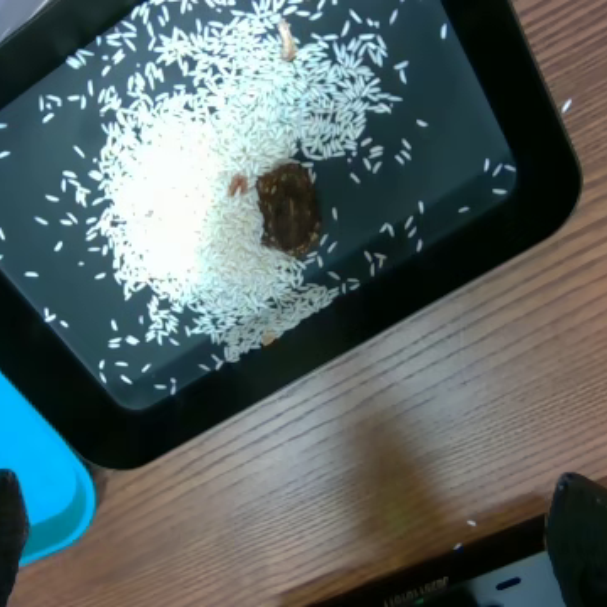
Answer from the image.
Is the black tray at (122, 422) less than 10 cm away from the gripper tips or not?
No.

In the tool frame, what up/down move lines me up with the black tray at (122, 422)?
Down by 11.9 cm.

